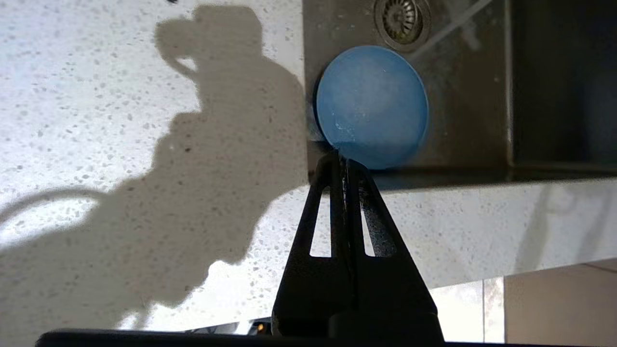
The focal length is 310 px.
1. Is the light-blue plate at column 372, row 106 at a shallower depth than the surface at column 231, row 289?
nope
2. how far away is the surface at column 591, row 283 from the camera in this shot
No need to be exact. Don't use digits.
one thousand seventy-six millimetres
3. Relative to the surface at column 212, row 232, how far back does the surface at column 464, row 111 sit? No need to be exact. Don't use digits.
three hundred thirty-nine millimetres
4. i need the depth for the surface at column 354, row 119
No need to be exact. Don't use digits.
five hundred five millimetres
5. Tell me the distance from the viewpoint to the surface at column 207, row 40. No need to be exact. Don't use digits.
two hundred forty-four millimetres
6. How far does the light-blue plate at column 372, row 106 sit from the surface at column 212, row 232? No need to be exact. Don't use digits.
three hundred sixty millimetres
7. What's the distance to the surface at column 221, row 134 from the camera position? No need to be exact. Don't use digits.
two hundred forty-seven millimetres
